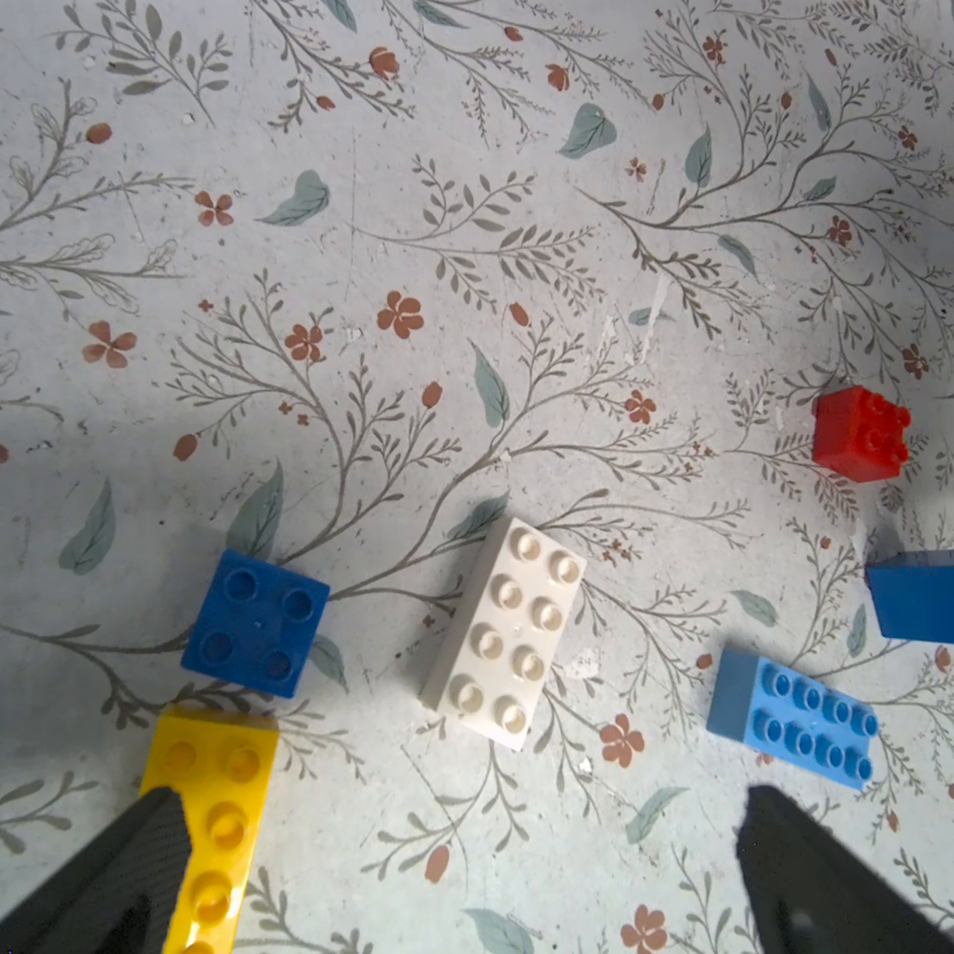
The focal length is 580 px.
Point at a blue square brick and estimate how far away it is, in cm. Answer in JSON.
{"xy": [256, 620], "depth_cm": 16.2}
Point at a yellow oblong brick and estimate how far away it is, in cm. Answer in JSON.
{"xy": [216, 830], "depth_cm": 14.9}
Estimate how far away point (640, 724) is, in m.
0.22
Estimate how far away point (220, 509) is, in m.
0.18
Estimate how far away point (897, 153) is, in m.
0.32
